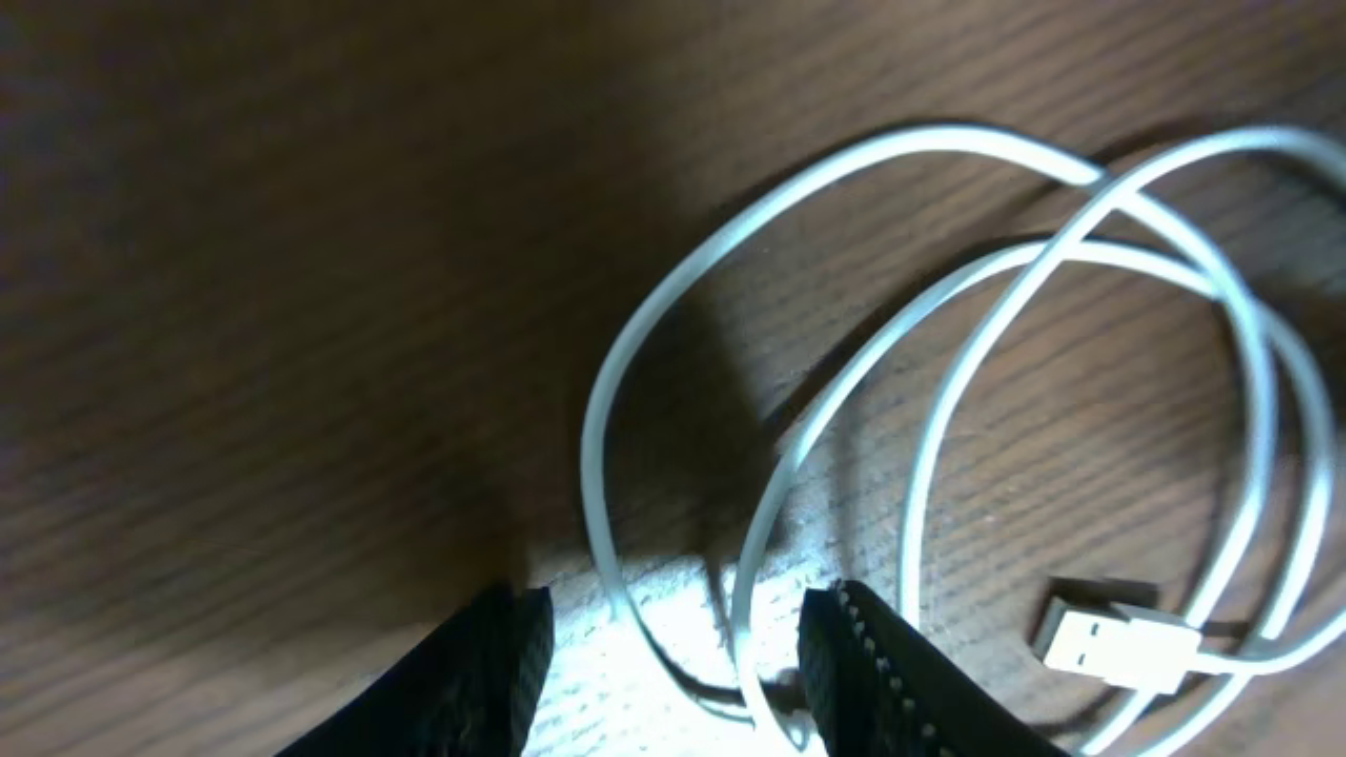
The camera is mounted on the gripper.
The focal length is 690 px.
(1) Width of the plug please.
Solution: 0.015 m.
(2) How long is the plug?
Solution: 0.028 m.
